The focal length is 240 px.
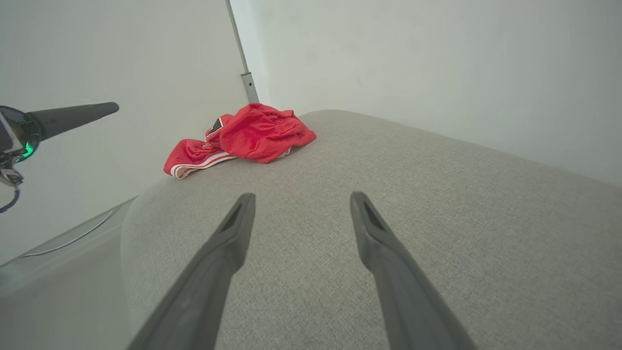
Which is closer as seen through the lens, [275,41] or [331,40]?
[331,40]

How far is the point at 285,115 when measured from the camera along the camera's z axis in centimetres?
40.9

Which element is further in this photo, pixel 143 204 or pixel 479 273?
pixel 143 204

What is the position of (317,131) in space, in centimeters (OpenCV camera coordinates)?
(1.2, -11.8, 44.8)

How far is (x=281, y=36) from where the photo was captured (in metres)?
0.829

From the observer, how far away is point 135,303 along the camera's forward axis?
0.806ft

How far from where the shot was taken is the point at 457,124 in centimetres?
49.1

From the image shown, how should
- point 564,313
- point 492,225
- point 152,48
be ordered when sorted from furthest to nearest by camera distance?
point 152,48 → point 492,225 → point 564,313

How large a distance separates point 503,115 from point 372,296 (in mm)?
447

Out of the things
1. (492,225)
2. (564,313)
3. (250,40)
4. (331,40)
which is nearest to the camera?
(564,313)

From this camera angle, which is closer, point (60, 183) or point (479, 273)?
point (479, 273)

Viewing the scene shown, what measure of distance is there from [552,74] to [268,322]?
520 millimetres

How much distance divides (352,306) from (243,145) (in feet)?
0.981

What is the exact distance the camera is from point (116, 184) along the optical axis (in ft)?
2.974

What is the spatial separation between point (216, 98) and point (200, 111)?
85 millimetres

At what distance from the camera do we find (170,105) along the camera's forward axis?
0.892m

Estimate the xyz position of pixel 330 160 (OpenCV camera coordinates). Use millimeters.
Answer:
(28, -49, 346)

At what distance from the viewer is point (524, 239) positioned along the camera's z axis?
0.628ft

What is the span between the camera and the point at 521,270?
0.172 m

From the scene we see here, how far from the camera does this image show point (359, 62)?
0.622m

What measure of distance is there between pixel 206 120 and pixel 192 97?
0.101m

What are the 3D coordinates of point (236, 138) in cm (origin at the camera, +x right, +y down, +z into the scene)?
(-12.3, -9.1, 39.1)

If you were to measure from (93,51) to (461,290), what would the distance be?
3.557 ft
